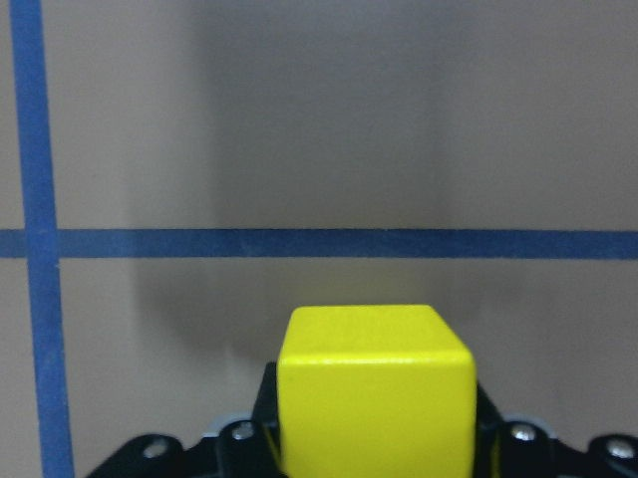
What is the depth value of the yellow block @ (374, 393)? 11.8 cm.
Which is farther away in this picture, the spot at (407, 409) or the spot at (198, 148)? The spot at (198, 148).
Pick the nearer of the spot at (255, 460) and the spot at (28, 163). The spot at (255, 460).
